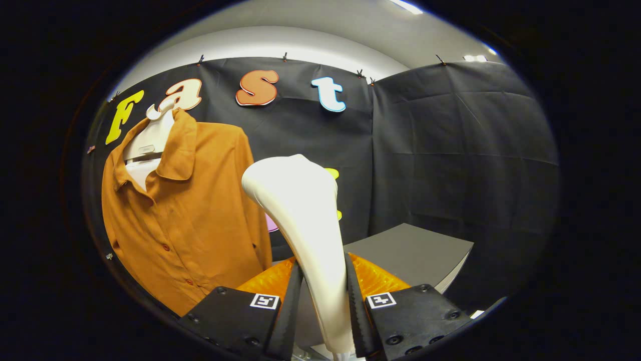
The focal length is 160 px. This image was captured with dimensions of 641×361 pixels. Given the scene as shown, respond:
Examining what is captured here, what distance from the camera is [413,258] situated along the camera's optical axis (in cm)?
34.4

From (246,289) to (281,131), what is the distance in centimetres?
73.6

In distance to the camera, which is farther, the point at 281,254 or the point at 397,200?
the point at 397,200

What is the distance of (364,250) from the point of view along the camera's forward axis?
417mm

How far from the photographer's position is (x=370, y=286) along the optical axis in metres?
0.080

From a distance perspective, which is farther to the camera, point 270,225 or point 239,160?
point 270,225

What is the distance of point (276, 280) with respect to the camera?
90mm

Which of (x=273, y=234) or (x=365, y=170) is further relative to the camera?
(x=365, y=170)

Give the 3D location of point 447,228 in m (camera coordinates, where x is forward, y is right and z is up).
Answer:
(0.680, 0.671, -0.259)

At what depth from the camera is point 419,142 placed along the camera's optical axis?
2.598ft

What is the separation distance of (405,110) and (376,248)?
35.99 inches

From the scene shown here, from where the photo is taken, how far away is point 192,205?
0.199 meters

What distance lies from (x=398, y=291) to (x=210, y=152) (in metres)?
0.312

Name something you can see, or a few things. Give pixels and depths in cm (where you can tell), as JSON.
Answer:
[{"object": "shirt", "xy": [185, 215], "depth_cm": 18.9}, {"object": "white hanger", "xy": [150, 140]}, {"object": "steamer", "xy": [300, 225], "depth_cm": 11.0}]

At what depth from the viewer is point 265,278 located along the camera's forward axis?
0.090m

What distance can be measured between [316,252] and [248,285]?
5.5 centimetres

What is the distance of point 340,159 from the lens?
0.868 m

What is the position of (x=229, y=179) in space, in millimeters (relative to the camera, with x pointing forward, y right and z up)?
(241, -157, 15)
